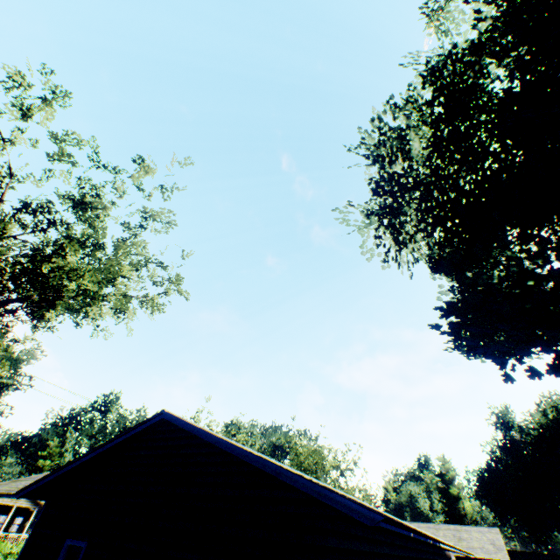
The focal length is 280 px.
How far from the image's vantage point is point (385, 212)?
15.0 m

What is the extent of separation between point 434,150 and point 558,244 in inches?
207

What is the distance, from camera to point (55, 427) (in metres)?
68.1

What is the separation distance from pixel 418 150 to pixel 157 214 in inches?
592

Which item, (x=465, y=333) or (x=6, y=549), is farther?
(x=6, y=549)

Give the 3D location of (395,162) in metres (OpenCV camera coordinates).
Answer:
(7.38, -7.55, 17.95)

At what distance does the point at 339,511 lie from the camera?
5.45 meters

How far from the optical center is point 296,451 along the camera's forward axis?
74375 millimetres

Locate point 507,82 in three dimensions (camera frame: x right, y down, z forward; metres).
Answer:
(10.82, -9.37, 13.30)

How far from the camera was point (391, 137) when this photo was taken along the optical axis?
17359mm

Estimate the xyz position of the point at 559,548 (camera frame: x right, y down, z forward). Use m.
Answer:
(74.20, 71.18, 74.31)

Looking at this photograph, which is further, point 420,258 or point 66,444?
point 66,444

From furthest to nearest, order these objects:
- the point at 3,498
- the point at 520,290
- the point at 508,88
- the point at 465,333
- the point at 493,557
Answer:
the point at 3,498 → the point at 493,557 → the point at 465,333 → the point at 508,88 → the point at 520,290

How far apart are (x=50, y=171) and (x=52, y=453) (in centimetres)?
6748

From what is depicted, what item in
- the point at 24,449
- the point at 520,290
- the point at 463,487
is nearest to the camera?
the point at 520,290

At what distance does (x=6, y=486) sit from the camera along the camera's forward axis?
36.9 ft

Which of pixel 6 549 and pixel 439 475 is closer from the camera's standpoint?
pixel 6 549

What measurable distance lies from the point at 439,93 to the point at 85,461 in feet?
67.5

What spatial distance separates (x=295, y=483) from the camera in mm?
5676

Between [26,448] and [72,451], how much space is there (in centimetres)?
1359

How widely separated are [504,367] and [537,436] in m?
67.8

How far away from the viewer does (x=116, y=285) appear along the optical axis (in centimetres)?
1516

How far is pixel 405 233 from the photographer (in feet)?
46.0
